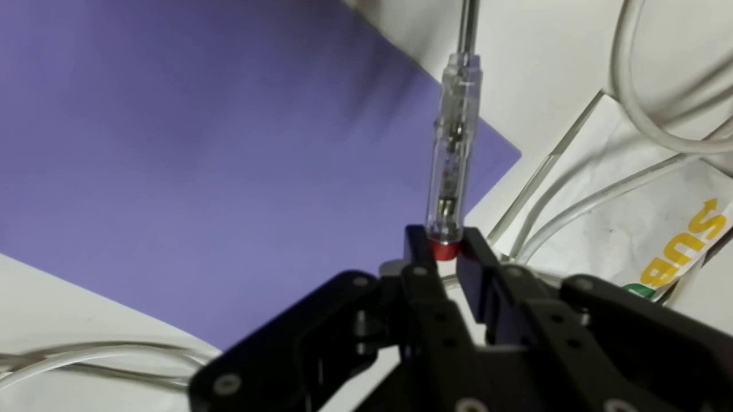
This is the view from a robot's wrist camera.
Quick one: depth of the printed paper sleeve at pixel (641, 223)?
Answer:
approximately 11.8 inches
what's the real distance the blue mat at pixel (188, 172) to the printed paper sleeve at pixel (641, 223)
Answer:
approximately 12.3 inches
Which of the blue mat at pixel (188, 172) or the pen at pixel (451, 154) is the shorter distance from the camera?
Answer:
the pen
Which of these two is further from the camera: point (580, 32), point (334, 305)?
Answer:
point (580, 32)
